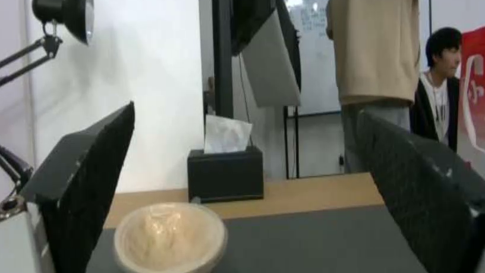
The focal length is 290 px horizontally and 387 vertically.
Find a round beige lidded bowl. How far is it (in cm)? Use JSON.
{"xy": [170, 247], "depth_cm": 47.1}
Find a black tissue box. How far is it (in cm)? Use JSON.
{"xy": [225, 173], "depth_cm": 75.1}
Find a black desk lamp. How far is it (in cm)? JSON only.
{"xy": [63, 9], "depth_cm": 70.4}
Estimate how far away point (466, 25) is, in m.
2.980
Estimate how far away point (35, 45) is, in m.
0.702
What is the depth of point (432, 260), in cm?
10.0
